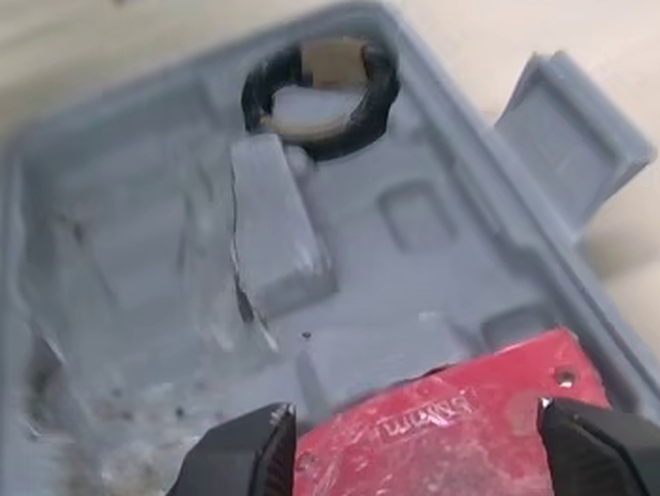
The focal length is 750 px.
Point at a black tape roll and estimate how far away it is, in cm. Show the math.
Pixel: (332, 61)
Edge pixels: (242, 99), (395, 99)
Span in pixels = 395 − 242 = 153 px
Physical span ≈ 4.6 cm
Distance = focal length × physical span / span in pixels = 750 × 4.6 / 153 = 22.5 cm
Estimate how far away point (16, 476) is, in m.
0.151
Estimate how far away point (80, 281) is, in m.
0.201
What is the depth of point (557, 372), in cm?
13.1
